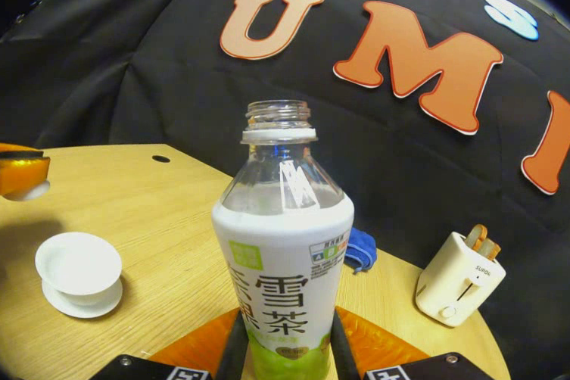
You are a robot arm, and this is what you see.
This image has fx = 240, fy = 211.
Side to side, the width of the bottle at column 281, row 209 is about 4.7 centimetres.
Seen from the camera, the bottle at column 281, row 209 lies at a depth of 7.8 centimetres.
